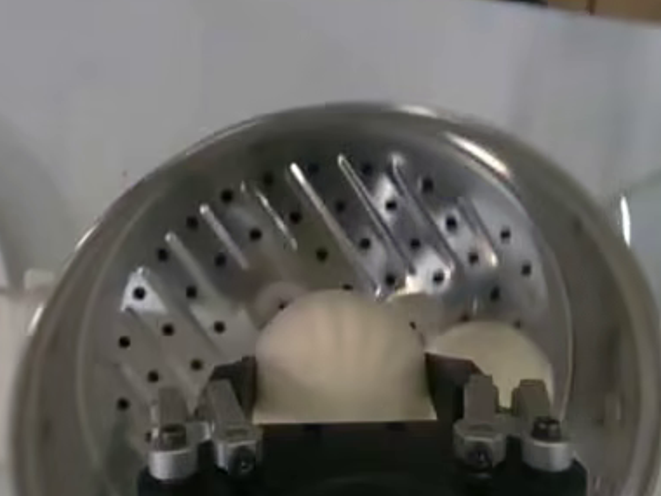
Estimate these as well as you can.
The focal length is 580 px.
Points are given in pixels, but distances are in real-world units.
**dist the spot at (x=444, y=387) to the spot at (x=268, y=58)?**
about 30.4 centimeters

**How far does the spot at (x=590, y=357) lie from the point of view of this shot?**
about 32.2 centimeters

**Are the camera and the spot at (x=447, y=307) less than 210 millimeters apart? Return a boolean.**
false

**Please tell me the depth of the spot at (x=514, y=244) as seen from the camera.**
about 32.4 centimeters

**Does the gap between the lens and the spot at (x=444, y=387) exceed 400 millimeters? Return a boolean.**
false

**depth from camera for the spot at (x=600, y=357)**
about 31.3 centimeters

